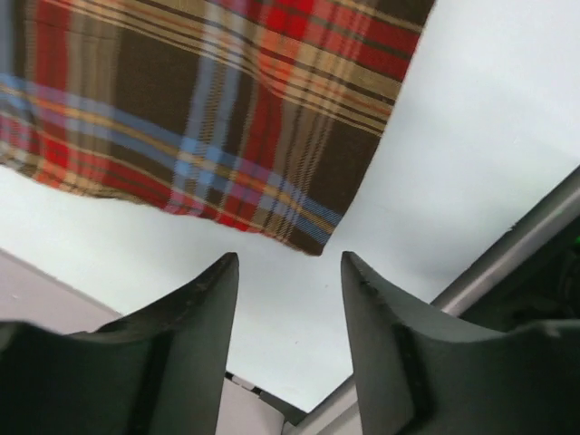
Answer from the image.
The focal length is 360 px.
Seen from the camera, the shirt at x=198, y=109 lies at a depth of 0.180 metres.
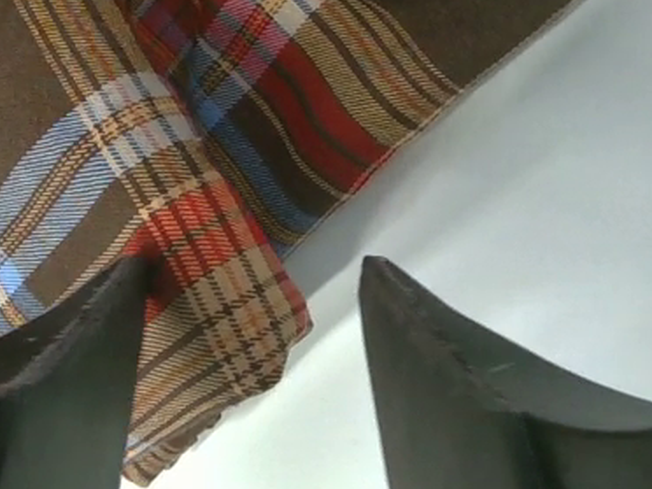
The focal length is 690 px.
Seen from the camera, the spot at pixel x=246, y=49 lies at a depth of 0.171 metres.
